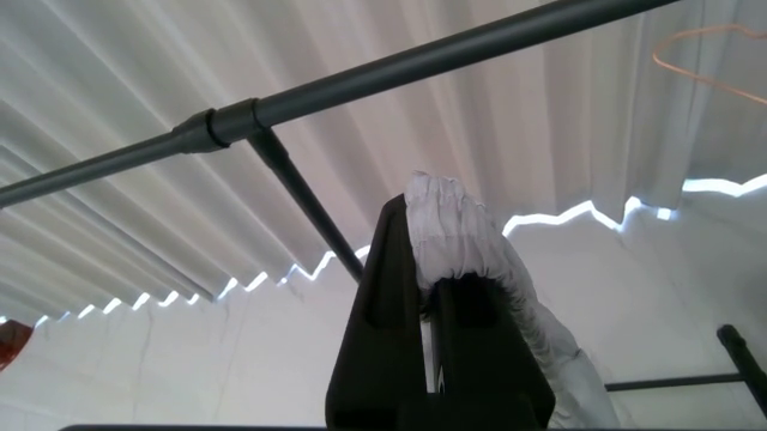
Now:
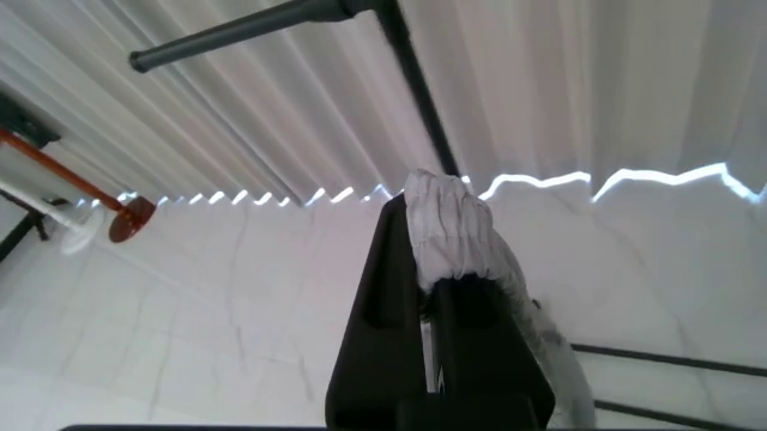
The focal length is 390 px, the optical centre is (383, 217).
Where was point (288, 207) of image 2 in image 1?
[198, 304]
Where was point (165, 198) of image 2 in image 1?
[46, 317]
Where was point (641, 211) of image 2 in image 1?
[537, 253]
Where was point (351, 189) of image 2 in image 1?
[265, 274]
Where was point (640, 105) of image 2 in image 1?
[515, 163]
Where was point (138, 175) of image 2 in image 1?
[11, 298]
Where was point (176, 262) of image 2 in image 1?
[64, 393]
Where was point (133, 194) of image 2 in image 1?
[1, 319]
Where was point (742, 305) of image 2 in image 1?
[633, 325]
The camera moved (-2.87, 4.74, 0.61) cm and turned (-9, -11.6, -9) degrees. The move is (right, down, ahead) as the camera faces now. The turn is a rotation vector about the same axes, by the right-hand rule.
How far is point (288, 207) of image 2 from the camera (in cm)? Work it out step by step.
Match in image 1: (198, 304)
Lens distortion: small
With the camera's turn undone = (198, 304) rotated by (9, 11.6, 9) degrees = (284, 216)
Shift in y = 216 - 207 = 9 px, too small to triangulate
Depth by eye ≈ 198.0 cm
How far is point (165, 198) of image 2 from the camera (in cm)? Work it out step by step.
Match in image 1: (46, 317)
Lens distortion: small
With the camera's turn undone = (46, 317) rotated by (9, 11.6, 9) degrees = (164, 205)
Shift in y = 205 - 198 = 7 px, too small to triangulate
Depth by eye ≈ 246.9 cm
